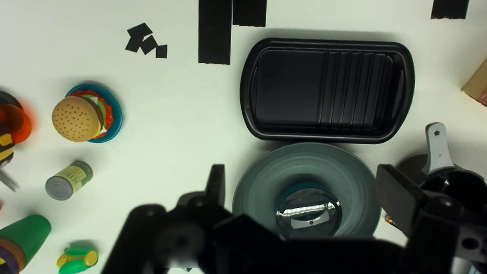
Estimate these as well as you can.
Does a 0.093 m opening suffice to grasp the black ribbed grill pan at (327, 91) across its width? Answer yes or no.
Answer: no
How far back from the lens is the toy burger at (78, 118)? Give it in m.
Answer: 0.407 m
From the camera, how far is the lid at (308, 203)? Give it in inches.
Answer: 18.3 in
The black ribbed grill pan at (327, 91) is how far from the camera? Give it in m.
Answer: 0.443 m
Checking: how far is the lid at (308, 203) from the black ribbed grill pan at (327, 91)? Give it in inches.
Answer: 7.3 in
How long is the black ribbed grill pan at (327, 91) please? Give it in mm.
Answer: 257 mm
